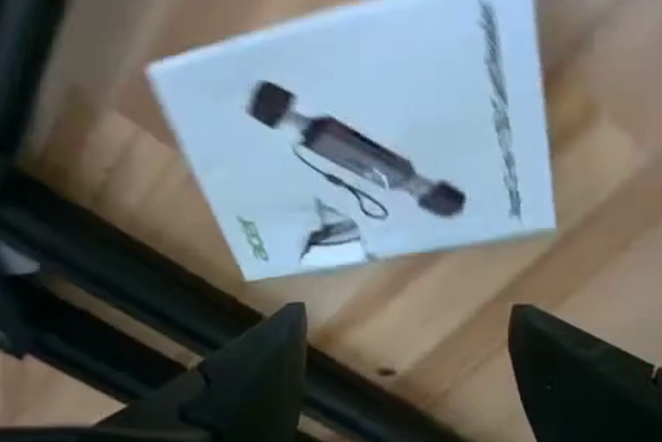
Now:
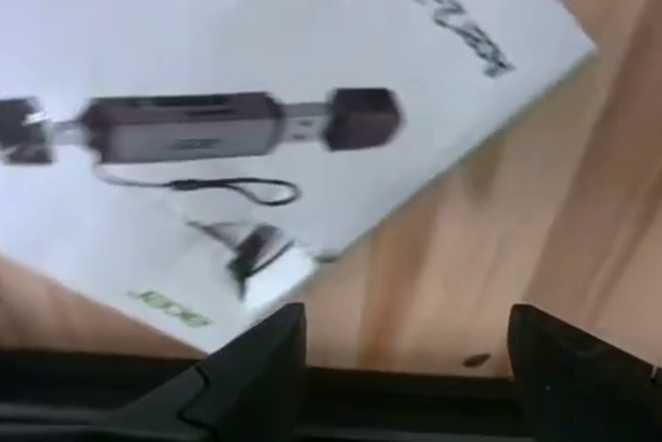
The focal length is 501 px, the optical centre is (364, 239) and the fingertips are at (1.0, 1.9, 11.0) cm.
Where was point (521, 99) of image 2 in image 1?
[513, 233]
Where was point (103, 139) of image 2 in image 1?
[313, 134]
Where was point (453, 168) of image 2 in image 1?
[464, 247]
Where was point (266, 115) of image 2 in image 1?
[403, 172]
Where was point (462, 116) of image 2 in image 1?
[485, 226]
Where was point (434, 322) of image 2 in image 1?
[382, 334]
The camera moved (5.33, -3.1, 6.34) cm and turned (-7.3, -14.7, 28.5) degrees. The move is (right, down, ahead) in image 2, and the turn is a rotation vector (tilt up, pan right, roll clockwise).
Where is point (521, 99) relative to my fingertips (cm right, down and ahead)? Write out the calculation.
Same point in image 1: (513, 233)
Lens distortion: small
Without the rotation = (513, 233) rotated by (7.3, 14.7, -28.5) degrees = (625, 52)
Parallax in x = 625 - 521 = 104 px
Pixels from centre = 625 - 364 = 261 px
Depth = (focal length * move right - pixels from centre * move ahead) / parallax = (501 * 5.33 - 261 * 6.34) / 104 = (2670.33 - 1654.74) / 104 = 1015.59 / 104 = 9.8 cm
Right of the camera = (x - centre x) * depth / focal length = (521 - 364) * 9.8 / 501 = 3.1 cm
Down from the camera = (y - centre y) * depth / focal length = (99 - 239) * 9.8 / 501 = -2.7 cm
From the fingertips = (right, down, depth) - fingertips = (3.1, -2.7, 9.8) - (1.0, 1.9, 11.0) = (2.1, -4.6, -1.2) cm
Would closing now pinch that exact spot? no
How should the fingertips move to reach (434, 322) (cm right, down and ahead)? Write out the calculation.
Same point in image 1: (382, 334)
Lens distortion: small
Without the rotation = (382, 334) rotated by (7.3, 14.7, -28.5) degrees = (538, 221)
Parallax in x = 538 - 434 = 104 px
Pixels from centre = 538 - 364 = 174 px
Depth = (focal length * move right - pixels from centre * move ahead) / parallax = (501 * 5.33 - 174 * 6.34) / 104 = (2670.33 - 1103.16) / 104 = 1567.17 / 104 = 15.1 cm
Right of the camera = (x - centre x) * depth / focal length = (434 - 364) * 15.1 / 501 = 2.1 cm
Down from the camera = (y - centre y) * depth / focal length = (322 - 239) * 15.1 / 501 = 2.5 cm
From the fingertips = (right, down, depth) - fingertips = (2.1, 2.5, 15.1) - (1.0, 1.9, 11.0) = (1.1, 0.6, 4.1) cm
Would closing now pinch that exact spot? no
